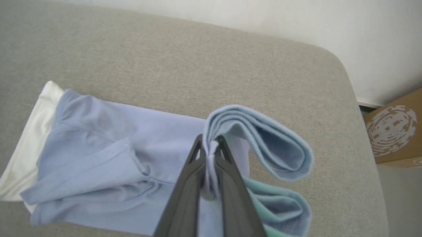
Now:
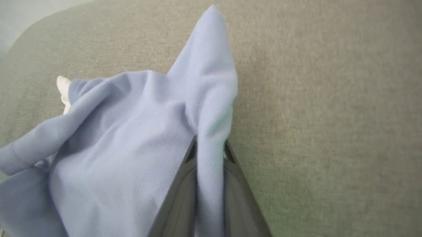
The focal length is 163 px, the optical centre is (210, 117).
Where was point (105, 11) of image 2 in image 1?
[72, 19]
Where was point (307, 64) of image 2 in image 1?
[219, 101]
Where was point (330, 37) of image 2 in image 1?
[233, 87]
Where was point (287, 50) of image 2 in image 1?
[210, 90]
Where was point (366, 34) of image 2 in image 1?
[251, 89]
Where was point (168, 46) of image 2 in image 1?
[132, 69]
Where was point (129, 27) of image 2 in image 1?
[98, 43]
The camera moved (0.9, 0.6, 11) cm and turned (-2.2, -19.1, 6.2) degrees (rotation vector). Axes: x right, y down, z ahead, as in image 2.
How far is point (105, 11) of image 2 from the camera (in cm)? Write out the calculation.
Match in image 1: (72, 19)
Lens distortion: too large to triangulate
Estimated depth ≈ 31.4 cm
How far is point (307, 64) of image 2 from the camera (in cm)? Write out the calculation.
Match in image 1: (219, 101)
Lens distortion: small
Corrected for the turn = (219, 101) rotated by (2.2, 19.1, -6.2) degrees = (274, 89)
Disparity in x = 274 − 307 = -33 px
Pixels from centre = 274 − 210 = 64 px
Depth = (focal length × move right − pixels from centre × move ahead) / disparity = (163 × 0.9 − 64 × 11) / (-33) = (146.7 − 704) / (-33) = -557.3 / (-33) = 16.9 cm
